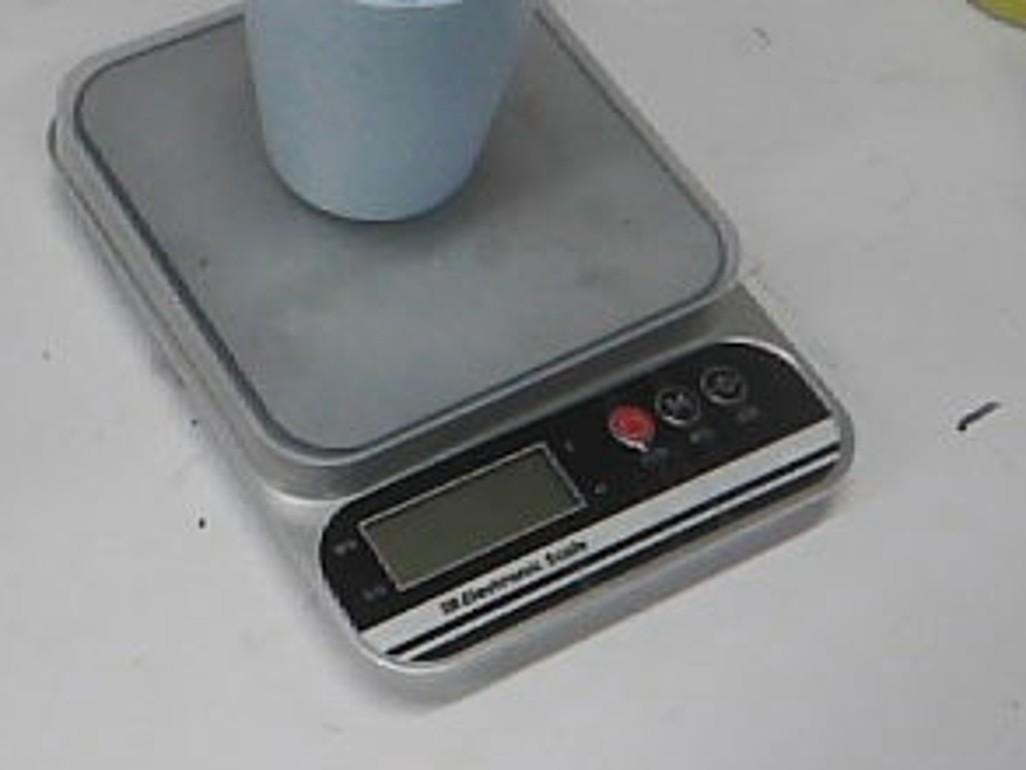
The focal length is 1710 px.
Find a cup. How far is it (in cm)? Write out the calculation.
Position in the image: (428, 36)
Endpoints: (246, 40), (523, 40)
Apparent size = 523 - 246 = 277 px
True size ≈ 6.4 cm
Depth = focal length × true size / apparent size = 1710 × 6.4 / 277 = 39.5 cm
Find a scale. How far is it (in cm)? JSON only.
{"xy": [513, 411], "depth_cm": 43.0}
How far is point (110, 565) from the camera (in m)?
0.435
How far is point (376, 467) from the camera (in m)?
0.417
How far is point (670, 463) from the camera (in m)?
0.432
